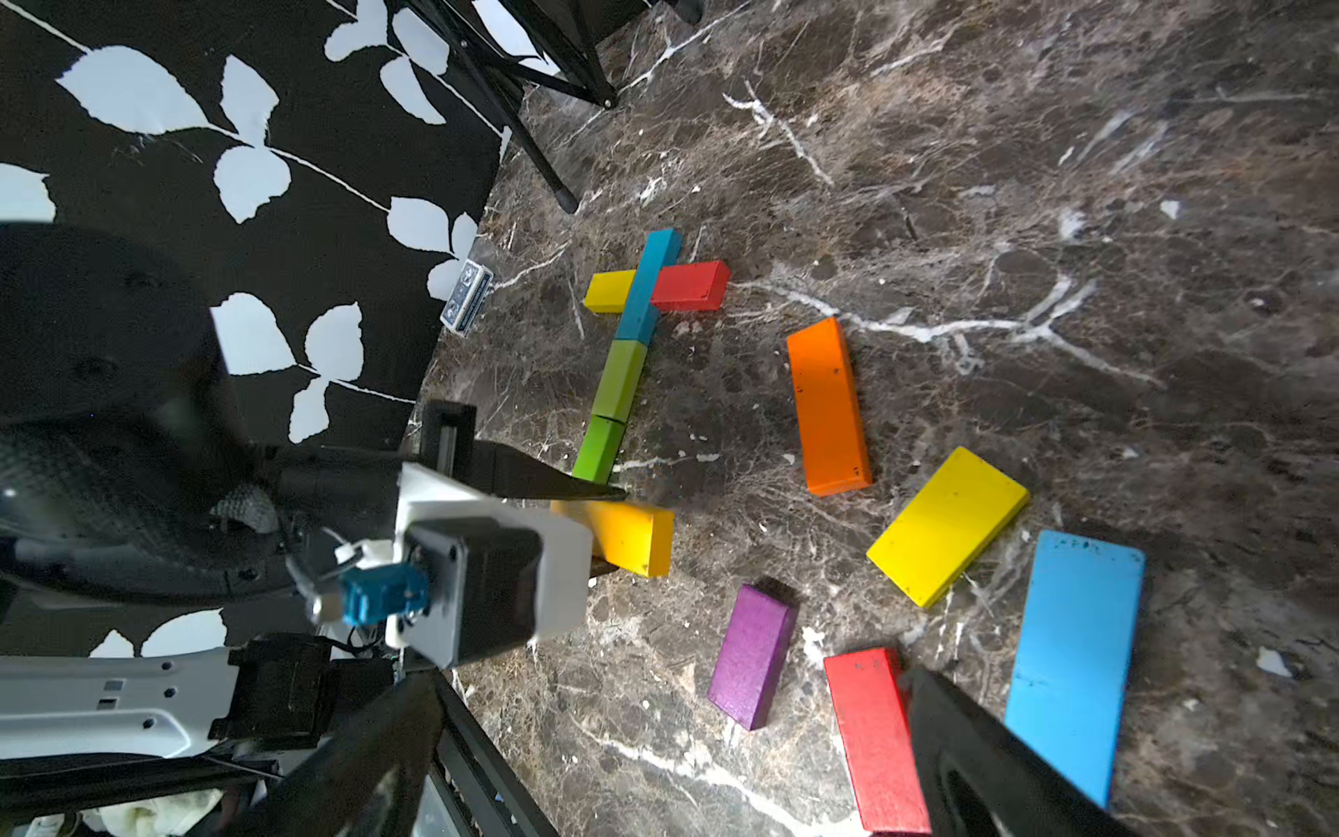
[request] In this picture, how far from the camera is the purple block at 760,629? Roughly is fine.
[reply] 24 centimetres
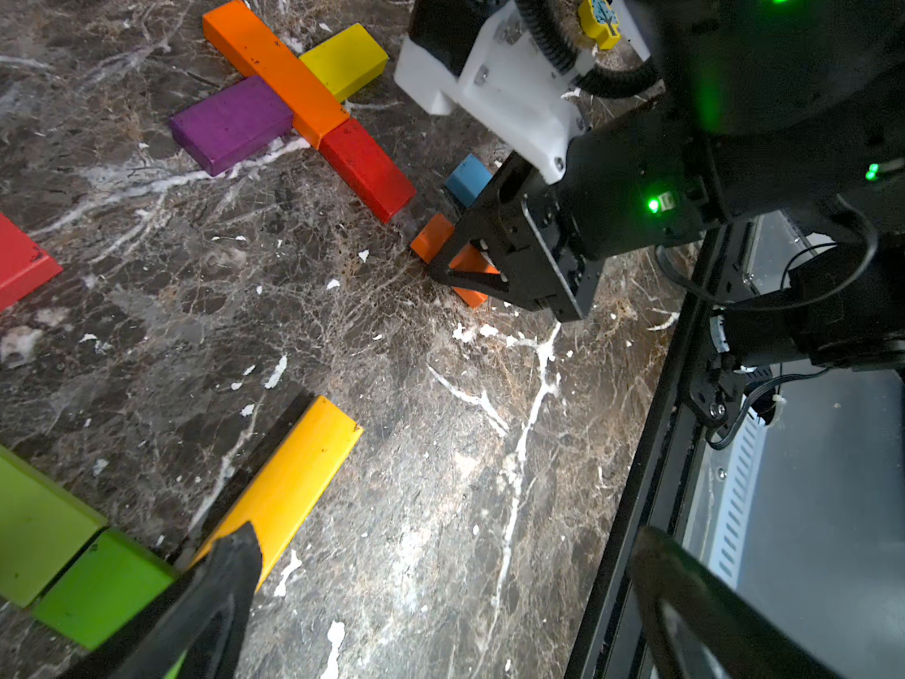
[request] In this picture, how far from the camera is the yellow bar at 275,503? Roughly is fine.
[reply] 18 centimetres
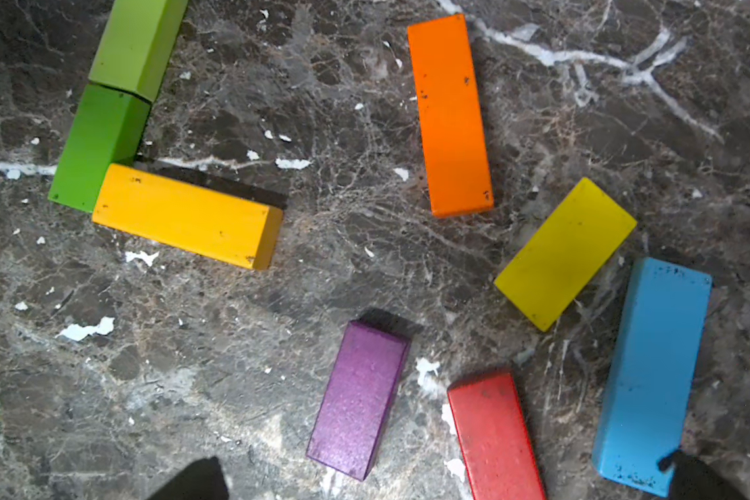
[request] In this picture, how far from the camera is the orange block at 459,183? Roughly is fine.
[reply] 20 centimetres
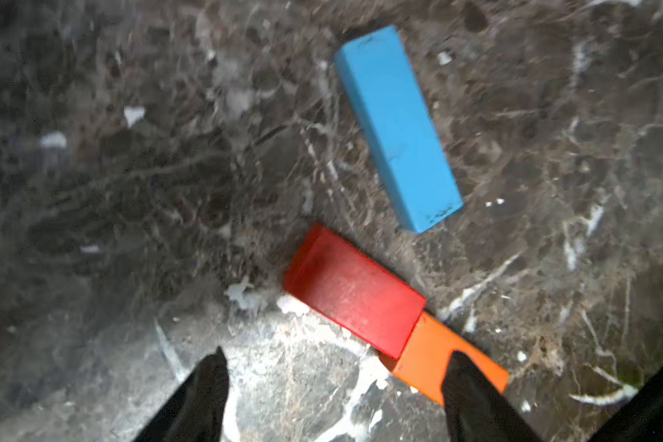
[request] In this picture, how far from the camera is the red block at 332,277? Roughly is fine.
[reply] 14 centimetres
